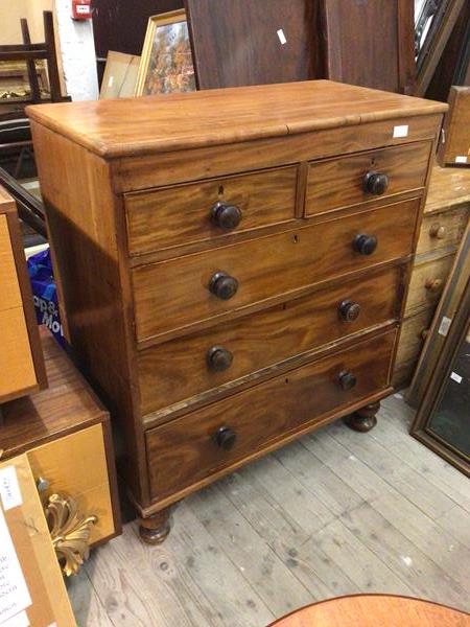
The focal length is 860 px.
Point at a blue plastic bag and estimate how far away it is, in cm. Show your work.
Location: (45, 294)
Endpoints: (37, 253), (60, 343)
Size in the image = sqrt((60 - 37)**2 + (343 - 253)**2) = 93 px
Actual size ~ 34.1 cm
Depth = focal length * actual size / size in the image = 860 * 34.1 / 93 = 315.3 cm
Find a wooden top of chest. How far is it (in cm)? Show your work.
Location: (221, 115)
Endpoints: (37, 121), (441, 102)
Size in the image = sqrt((441 - 37)**2 + (121 - 102)**2) = 404 px
Actual size ~ 108.3 cm
Depth = focal length * actual size / size in the image = 860 * 108.3 / 404 = 230.5 cm
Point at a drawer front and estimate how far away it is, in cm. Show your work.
Location: (266, 269)
Endpoints: (137, 306), (415, 223)
Size in the image = sqrt((415 - 137)**2 + (306 - 223)**2) = 290 px
Actual size ~ 80.6 cm
Depth = focal length * actual size / size in the image = 860 * 80.6 / 290 = 239.0 cm
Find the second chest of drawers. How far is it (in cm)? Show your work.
Location: (233, 266)
Endpoints: (142, 536), (321, 82)
Size in the image = sqrt((321 - 142)**2 + (536 - 82)**2) = 488 px
Actual size ~ 135.8 cm
Depth = focal length * actual size / size in the image = 860 * 135.8 / 488 = 239.3 cm
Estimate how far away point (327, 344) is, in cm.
273.5
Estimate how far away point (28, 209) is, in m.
3.198
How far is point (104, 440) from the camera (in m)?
2.348
